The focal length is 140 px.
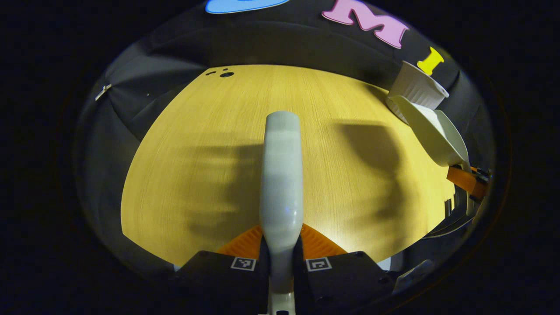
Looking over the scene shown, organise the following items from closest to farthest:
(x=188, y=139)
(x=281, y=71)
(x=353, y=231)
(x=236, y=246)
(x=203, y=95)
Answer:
(x=236, y=246), (x=353, y=231), (x=188, y=139), (x=203, y=95), (x=281, y=71)

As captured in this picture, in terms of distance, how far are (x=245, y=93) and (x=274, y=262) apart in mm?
406

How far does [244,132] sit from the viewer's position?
10.40 inches

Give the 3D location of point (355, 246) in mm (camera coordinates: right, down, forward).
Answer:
(126, 164, 165)

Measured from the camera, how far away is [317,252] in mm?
78

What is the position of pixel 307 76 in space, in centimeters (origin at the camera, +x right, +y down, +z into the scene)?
(10.5, -35.3, 43.1)

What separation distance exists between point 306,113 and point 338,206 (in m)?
0.238

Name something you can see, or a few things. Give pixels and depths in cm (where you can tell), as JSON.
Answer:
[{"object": "dustpan", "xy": [433, 128]}, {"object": "wooden desktop", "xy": [197, 144], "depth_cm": 24.2}, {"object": "white ribbed garbage bin", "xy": [415, 90]}, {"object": "small broom", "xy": [281, 175], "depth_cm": 11.5}]

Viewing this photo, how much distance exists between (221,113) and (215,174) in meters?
0.171

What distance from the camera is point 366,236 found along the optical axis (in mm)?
174

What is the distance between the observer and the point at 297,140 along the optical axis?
0.440ft

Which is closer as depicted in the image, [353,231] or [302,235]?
[302,235]

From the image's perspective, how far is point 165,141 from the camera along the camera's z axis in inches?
9.42

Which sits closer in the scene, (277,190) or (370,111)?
(277,190)

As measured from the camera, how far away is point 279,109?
31.1cm

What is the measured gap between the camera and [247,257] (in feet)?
0.236

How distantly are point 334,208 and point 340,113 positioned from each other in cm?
27.3

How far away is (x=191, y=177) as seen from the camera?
8.15 inches
